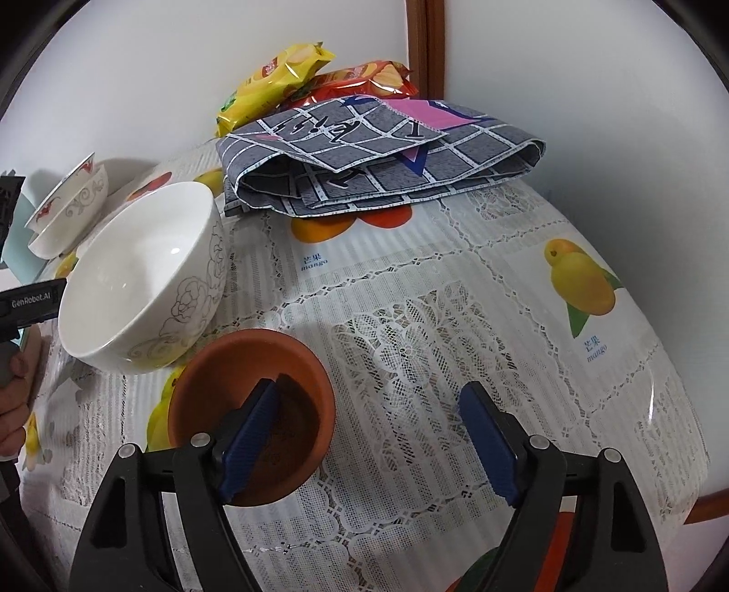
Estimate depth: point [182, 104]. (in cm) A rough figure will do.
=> 30 cm.
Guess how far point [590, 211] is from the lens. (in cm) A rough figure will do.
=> 25 cm.
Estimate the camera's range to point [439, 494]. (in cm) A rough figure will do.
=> 9 cm.
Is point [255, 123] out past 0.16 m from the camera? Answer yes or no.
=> Yes.
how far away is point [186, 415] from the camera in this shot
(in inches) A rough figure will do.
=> 4 in.
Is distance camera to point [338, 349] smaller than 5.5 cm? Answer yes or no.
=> No.
